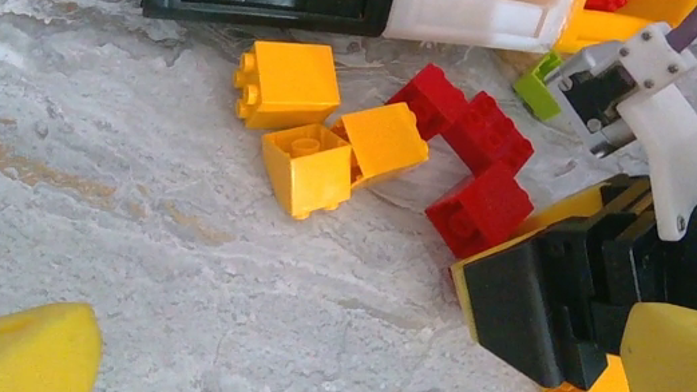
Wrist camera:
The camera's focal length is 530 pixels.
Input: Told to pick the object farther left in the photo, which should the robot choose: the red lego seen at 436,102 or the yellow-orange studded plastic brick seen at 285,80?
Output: the yellow-orange studded plastic brick
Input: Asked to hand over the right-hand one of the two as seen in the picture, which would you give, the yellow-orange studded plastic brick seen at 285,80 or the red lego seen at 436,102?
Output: the red lego
